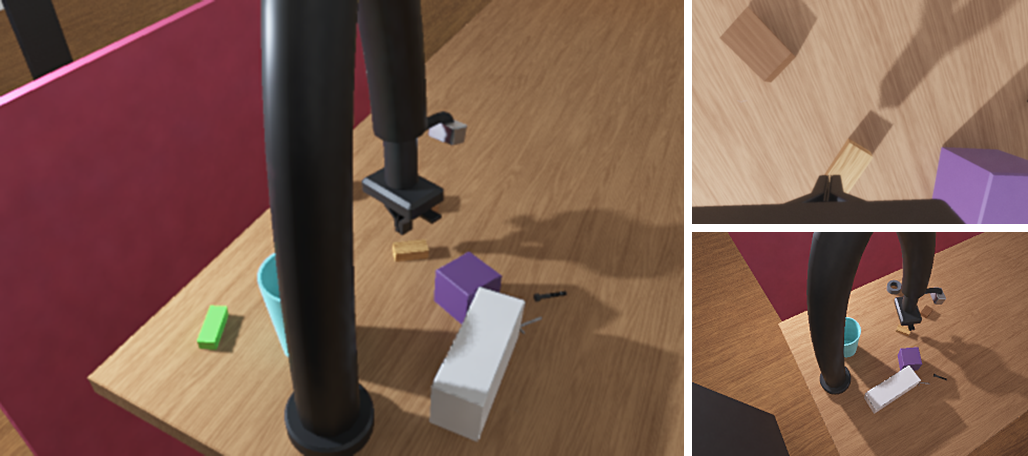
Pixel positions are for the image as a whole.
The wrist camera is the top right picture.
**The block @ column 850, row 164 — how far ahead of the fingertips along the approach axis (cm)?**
roughly 2.2 cm

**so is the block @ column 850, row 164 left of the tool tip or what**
nope

